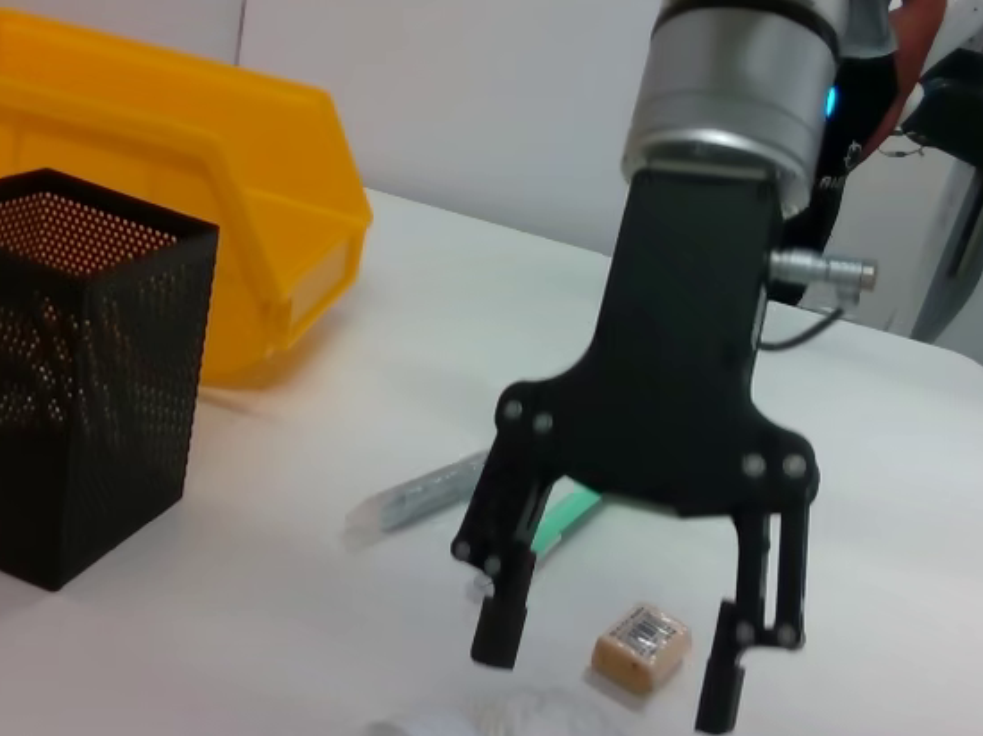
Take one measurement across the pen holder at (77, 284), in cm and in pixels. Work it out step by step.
True size: about 13.2 cm
Edge pixels: (81, 183), (81, 570)
Size in the image = 570 - 183 = 387 px
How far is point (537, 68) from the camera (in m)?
0.827
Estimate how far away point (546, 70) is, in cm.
82.7
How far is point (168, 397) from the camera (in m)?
0.374
